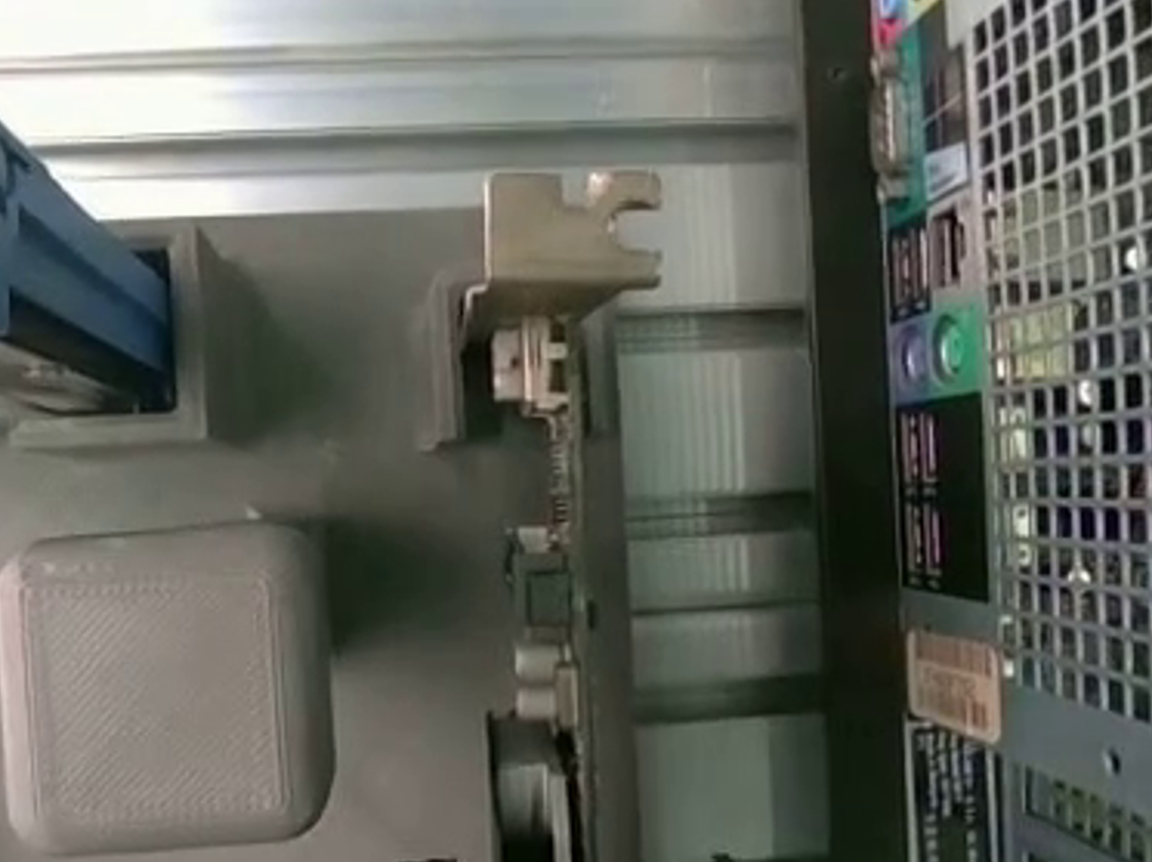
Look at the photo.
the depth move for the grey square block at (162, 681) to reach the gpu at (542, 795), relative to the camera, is farther
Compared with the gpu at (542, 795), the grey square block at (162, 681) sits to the left in the photo.
